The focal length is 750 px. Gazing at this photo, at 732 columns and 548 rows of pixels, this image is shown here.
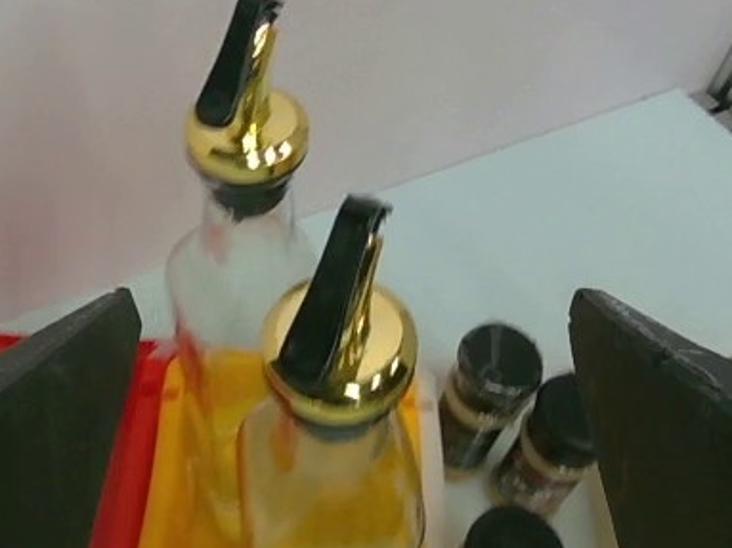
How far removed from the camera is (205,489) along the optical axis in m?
0.380

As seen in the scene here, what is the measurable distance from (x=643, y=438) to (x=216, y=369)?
18.9 centimetres

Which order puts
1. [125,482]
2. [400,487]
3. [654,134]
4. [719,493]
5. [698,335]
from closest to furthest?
[719,493] < [400,487] < [125,482] < [698,335] < [654,134]

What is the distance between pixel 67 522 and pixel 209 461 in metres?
0.236

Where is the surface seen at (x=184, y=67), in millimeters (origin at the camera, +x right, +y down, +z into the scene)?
(-94, -107, 380)

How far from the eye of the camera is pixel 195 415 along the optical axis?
1.083 ft

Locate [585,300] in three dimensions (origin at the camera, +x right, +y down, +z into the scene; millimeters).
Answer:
(42, 5, 142)

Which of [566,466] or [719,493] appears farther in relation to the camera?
[566,466]

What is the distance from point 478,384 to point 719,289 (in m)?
0.277

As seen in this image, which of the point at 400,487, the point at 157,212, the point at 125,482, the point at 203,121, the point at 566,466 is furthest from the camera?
the point at 157,212

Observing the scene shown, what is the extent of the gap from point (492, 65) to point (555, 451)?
27.7 centimetres

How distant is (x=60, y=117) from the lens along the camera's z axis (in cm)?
36.4

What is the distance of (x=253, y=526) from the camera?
0.227 meters

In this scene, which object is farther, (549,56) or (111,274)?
(549,56)

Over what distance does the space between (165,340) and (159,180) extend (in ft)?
0.309

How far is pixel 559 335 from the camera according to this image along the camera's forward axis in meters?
0.495

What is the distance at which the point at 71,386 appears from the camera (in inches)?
4.71

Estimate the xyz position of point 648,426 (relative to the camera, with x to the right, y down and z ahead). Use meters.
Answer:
(0.041, 0.022, 0.111)

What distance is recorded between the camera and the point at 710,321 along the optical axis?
514mm

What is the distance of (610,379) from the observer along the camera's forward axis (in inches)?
5.04

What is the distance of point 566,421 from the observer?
0.342 metres

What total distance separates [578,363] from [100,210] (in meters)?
0.345

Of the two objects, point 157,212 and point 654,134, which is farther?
point 654,134
